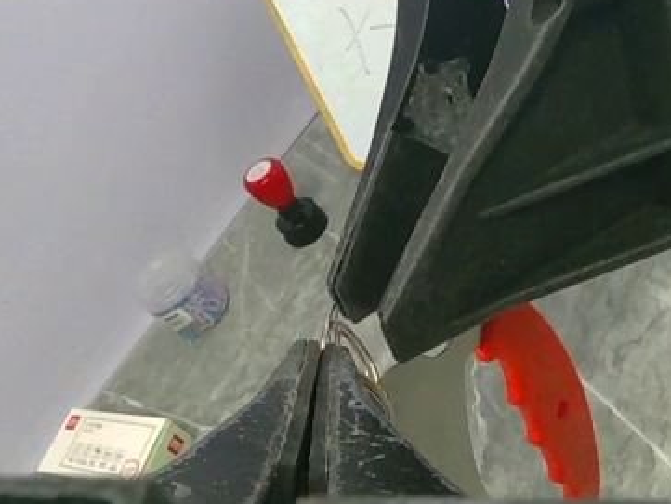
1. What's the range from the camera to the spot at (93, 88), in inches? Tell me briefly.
The z-distance from the camera to the spot at (93, 88) is 24.6 in.
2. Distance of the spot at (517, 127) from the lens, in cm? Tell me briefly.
Seen from the camera, the spot at (517, 127) lies at a depth of 15.2 cm.
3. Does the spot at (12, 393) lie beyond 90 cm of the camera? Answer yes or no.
No
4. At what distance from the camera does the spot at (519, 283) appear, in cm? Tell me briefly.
The spot at (519, 283) has a depth from the camera of 16.5 cm.
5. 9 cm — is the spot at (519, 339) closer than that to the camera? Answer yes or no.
No
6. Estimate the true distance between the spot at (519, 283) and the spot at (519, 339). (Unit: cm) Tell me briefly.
As the crow flies, the spot at (519, 283) to the spot at (519, 339) is 4.4 cm.
